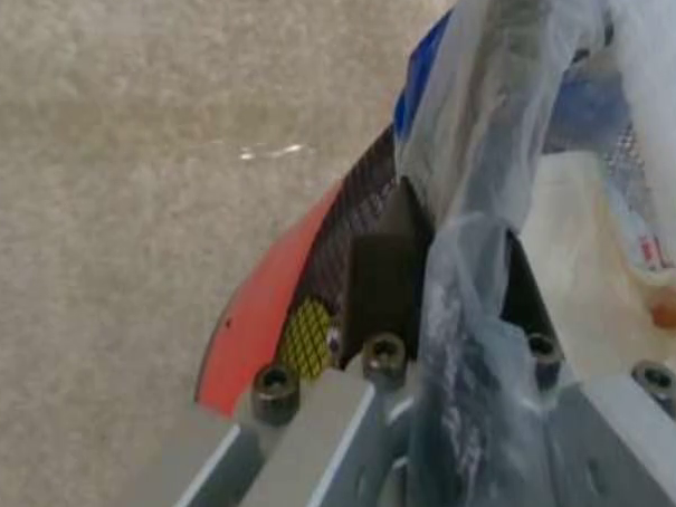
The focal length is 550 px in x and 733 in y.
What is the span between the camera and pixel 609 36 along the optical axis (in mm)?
119

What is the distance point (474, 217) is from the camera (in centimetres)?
10.5

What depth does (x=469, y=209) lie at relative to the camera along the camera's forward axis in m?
0.106

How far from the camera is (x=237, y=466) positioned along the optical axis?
83mm

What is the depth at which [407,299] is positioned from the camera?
0.358 ft

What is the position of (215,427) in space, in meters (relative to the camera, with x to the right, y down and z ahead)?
(-0.018, 0.019, 0.084)

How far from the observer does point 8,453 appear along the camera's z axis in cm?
33.7

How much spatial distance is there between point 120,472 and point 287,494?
319 millimetres

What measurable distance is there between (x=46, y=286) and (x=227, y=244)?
0.388 feet

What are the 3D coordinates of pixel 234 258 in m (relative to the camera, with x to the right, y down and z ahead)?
(-0.076, 0.002, 0.412)

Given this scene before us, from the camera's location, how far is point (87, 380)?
36.1cm

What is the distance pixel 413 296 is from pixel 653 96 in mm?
63

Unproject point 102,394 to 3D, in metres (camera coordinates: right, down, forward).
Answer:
(-0.149, 0.067, 0.361)

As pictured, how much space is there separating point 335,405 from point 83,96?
389 mm

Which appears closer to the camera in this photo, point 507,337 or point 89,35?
point 507,337

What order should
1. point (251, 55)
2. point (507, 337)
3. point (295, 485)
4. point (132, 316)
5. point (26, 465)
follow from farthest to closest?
point (251, 55), point (132, 316), point (26, 465), point (507, 337), point (295, 485)

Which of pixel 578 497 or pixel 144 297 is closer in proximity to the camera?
pixel 578 497

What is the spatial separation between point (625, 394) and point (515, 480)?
0.067 feet

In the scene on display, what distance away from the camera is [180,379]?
37.8 cm

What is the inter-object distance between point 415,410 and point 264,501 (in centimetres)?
3.3

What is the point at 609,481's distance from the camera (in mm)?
78

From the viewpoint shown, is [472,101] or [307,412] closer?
[307,412]

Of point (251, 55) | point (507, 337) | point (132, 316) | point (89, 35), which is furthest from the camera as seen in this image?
point (251, 55)
